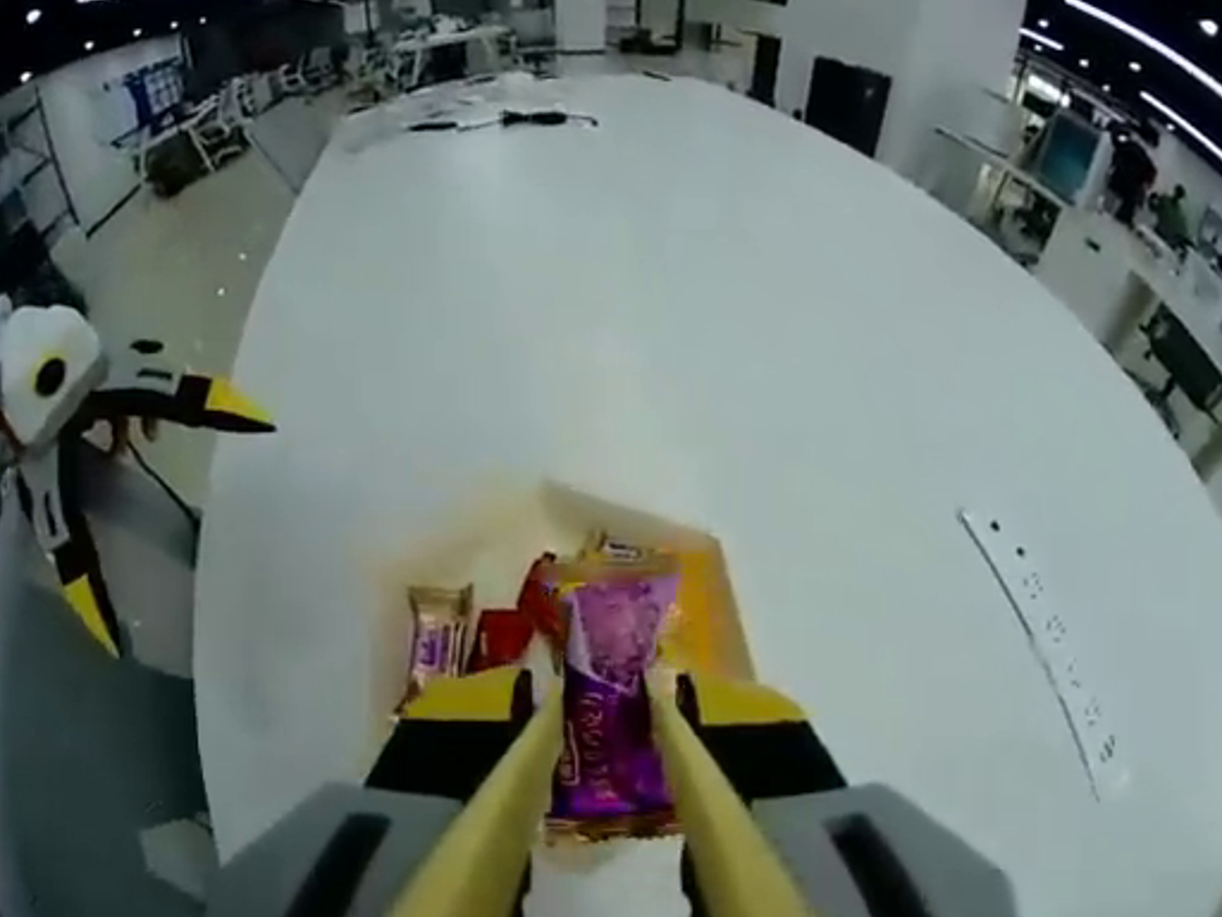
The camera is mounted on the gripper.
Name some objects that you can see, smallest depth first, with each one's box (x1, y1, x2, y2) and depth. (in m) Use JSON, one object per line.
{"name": "red snack package", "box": [470, 609, 535, 671], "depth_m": 0.252}
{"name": "red snack package", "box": [518, 554, 568, 652], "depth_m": 0.260}
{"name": "open cardboard box", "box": [360, 482, 754, 771], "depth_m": 0.298}

